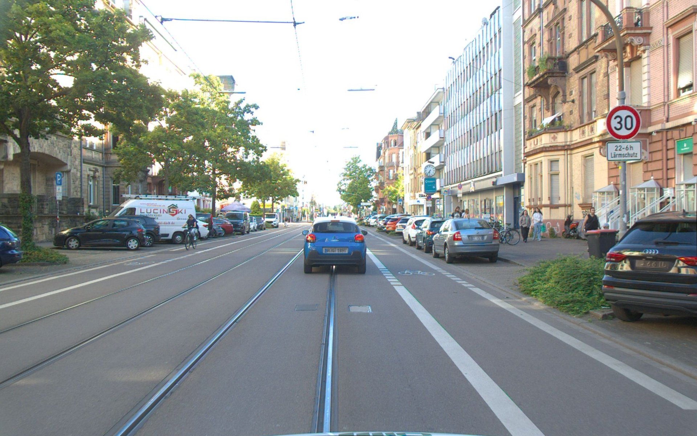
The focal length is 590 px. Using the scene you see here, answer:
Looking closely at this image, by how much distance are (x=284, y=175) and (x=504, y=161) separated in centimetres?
3888

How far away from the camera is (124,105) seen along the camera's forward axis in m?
21.8

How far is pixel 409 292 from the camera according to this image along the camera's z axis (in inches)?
476

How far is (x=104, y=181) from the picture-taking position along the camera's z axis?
143ft

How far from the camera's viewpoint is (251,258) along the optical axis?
22380 millimetres

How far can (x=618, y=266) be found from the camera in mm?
8308

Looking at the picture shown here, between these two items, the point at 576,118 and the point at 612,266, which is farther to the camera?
the point at 576,118

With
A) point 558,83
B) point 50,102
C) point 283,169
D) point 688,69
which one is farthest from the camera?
point 283,169

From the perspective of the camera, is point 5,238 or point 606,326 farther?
point 5,238

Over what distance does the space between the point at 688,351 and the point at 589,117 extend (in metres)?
24.3

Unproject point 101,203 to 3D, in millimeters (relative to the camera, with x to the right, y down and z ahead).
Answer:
(-18566, -750, 43032)

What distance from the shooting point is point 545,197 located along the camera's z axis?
105 ft

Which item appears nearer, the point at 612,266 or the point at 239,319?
the point at 612,266

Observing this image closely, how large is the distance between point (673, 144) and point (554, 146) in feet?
31.8

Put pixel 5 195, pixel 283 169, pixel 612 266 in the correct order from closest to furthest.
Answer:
pixel 612 266, pixel 5 195, pixel 283 169

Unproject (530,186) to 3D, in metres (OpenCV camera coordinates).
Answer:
(10.47, -1.59, 34.78)

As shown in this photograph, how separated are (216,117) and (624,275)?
43482 millimetres

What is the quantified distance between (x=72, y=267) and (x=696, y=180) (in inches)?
825

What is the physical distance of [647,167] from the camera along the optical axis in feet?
77.2

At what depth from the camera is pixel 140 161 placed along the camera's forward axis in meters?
33.0

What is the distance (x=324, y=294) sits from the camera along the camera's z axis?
1144cm

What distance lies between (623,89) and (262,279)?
19.1 m

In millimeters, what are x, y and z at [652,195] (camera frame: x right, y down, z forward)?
(11699, -706, 22960)
